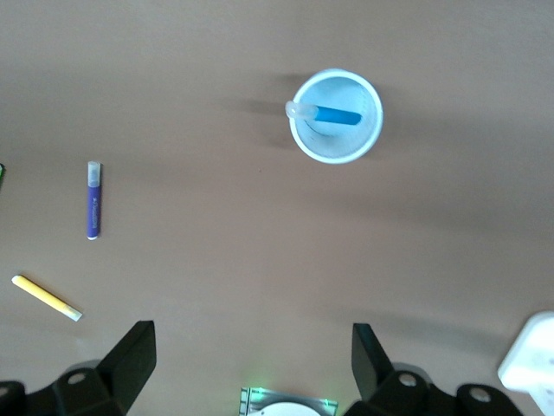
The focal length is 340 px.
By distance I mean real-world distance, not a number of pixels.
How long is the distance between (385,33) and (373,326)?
0.44 meters

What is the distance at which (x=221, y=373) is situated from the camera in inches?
25.93

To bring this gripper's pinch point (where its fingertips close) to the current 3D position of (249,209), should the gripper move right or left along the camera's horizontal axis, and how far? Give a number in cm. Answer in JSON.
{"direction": "left", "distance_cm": 3.2}

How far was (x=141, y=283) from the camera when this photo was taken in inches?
22.70

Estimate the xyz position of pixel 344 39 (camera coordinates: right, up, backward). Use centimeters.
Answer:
(7.6, 19.5, -38.2)

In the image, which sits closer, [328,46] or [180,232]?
[328,46]

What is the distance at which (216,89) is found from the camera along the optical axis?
42.1 centimetres

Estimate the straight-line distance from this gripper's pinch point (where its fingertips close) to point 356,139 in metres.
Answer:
0.27

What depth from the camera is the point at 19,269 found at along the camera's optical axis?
59.1 centimetres

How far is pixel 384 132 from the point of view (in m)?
0.42

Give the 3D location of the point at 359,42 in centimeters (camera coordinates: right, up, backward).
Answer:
(9.2, 19.1, -38.2)

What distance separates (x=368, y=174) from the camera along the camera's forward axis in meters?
0.45

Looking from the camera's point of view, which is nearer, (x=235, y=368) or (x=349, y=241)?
(x=349, y=241)

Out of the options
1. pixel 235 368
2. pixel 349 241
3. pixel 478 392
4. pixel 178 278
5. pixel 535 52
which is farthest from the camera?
pixel 235 368

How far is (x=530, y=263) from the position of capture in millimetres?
484

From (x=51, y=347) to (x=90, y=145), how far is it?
468 mm

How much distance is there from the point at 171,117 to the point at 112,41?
111 millimetres

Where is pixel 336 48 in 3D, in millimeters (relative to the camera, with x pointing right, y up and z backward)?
(66, 186, -387)

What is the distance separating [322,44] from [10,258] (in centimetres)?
62.1

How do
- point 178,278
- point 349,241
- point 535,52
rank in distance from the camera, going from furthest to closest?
1. point 178,278
2. point 349,241
3. point 535,52

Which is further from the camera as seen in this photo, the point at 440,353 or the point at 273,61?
the point at 440,353

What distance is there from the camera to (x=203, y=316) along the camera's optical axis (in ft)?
1.96

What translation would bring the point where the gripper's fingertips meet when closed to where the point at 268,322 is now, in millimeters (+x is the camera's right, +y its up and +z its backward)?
(-7, -139, -422)

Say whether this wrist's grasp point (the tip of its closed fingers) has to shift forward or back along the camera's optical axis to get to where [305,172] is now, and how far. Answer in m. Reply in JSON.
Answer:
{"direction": "forward", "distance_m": 0.295}

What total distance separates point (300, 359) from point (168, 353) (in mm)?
257

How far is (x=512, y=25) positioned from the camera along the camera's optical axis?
360 mm

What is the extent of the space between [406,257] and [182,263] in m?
0.35
